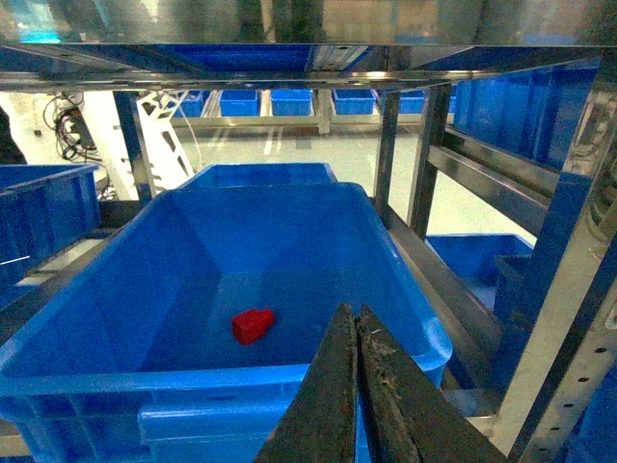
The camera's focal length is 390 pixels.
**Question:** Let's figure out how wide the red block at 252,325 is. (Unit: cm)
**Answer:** 4.3

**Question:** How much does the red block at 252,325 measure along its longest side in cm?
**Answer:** 6.4

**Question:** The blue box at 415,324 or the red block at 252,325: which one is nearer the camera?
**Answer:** blue box

